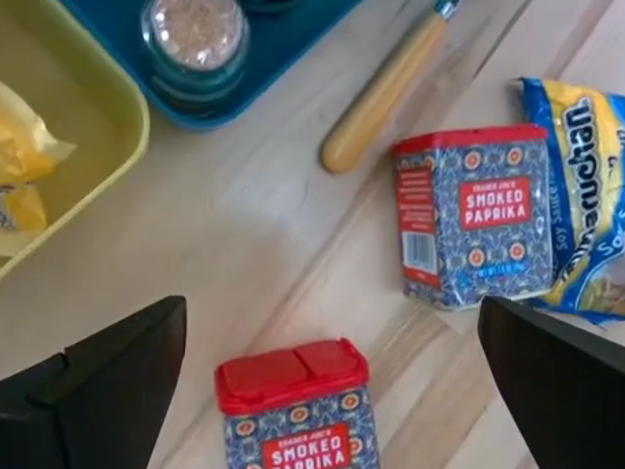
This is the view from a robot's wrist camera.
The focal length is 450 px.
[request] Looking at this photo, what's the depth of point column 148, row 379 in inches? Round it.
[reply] Its depth is about 3 inches.
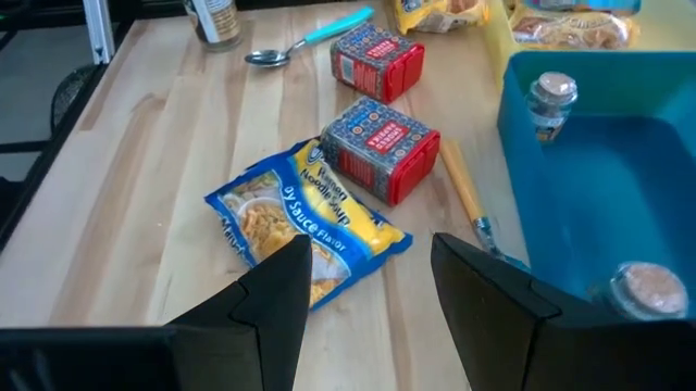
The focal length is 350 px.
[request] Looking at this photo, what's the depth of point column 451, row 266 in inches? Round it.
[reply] Its depth is about 4 inches.
